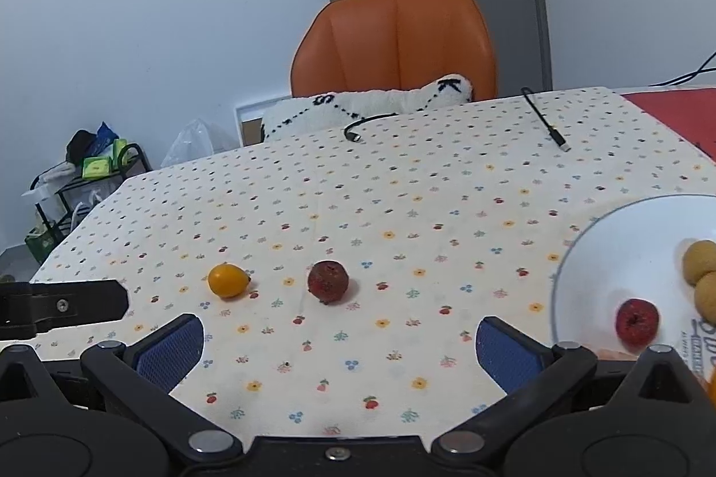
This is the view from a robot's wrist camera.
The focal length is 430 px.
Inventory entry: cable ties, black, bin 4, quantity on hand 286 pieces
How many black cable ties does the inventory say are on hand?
The inventory lists 286 pieces on hand.
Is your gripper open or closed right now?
It's open.
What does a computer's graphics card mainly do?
It processes and renders the images that are shown on the screen.
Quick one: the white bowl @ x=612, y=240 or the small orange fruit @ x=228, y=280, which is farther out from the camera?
the small orange fruit
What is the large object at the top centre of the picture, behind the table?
It's the back of an orange-brown chair.
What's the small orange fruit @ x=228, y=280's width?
3 cm
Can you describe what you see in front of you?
I see a table with a patterned cloth, holding two small round fruits, a white dish with more fruit and some black cables, with a chair and a pale wall behind it.
